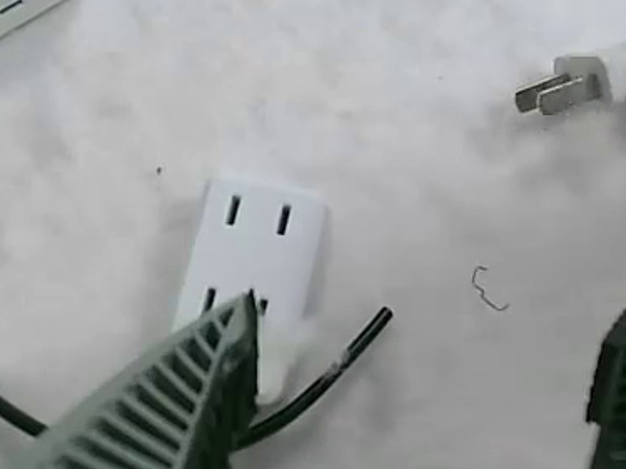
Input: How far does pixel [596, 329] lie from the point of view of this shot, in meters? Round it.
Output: 0.18 meters.
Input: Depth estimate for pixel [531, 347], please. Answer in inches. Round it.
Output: 7 inches.
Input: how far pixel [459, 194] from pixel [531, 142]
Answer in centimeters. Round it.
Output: 2 centimeters.
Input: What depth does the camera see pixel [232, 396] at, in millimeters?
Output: 115 millimeters.
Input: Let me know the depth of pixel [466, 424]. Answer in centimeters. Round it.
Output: 18 centimeters.
